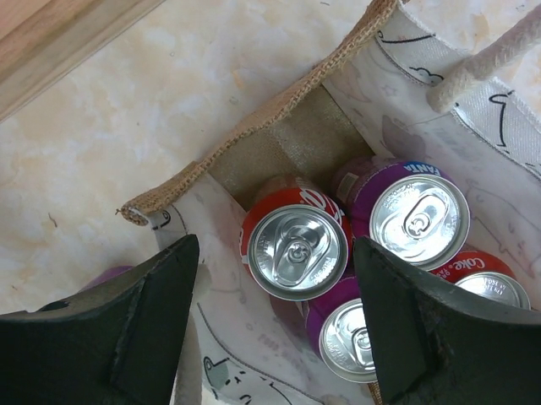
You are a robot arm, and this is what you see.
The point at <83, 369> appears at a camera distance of 6.3 centimetres.
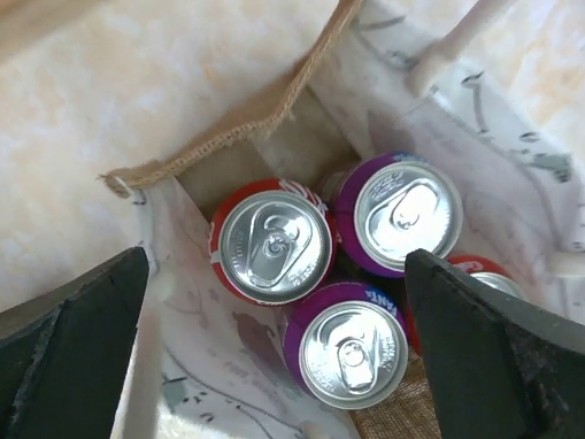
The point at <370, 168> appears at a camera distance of 22.4 centimetres.
